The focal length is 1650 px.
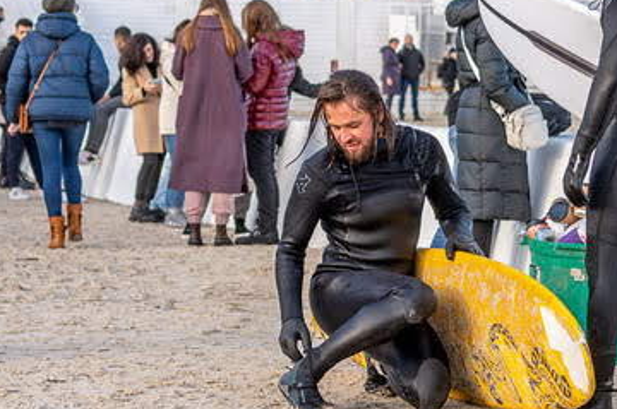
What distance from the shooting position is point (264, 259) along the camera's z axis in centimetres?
1072

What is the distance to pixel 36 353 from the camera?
7.14 m

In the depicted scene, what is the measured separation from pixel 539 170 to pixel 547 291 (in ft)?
9.40

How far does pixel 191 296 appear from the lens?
906 cm

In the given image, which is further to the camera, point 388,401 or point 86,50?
point 86,50

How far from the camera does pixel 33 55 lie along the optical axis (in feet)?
35.4

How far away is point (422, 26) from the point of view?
32973 mm

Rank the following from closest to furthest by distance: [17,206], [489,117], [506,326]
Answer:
[506,326]
[489,117]
[17,206]

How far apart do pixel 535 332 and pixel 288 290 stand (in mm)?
873

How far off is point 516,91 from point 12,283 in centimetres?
331

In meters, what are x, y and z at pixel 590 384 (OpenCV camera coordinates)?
(0.93, 0.59, 5.58)

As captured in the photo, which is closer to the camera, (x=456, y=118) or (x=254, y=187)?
(x=456, y=118)

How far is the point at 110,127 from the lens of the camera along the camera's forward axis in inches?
646

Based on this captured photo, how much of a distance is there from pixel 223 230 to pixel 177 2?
834 inches

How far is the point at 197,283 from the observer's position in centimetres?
961

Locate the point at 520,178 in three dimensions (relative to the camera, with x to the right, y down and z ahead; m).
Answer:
(1.02, -0.13, 8.02)

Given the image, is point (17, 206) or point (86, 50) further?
point (17, 206)

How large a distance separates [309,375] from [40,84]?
5.37m

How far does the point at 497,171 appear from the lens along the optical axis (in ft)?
26.2

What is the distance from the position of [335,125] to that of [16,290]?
401 centimetres

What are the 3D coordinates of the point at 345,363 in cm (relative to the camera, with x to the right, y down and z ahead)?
(15, 66, 692)

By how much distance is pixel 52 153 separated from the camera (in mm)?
10819

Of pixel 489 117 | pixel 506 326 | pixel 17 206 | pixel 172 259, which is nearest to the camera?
pixel 506 326
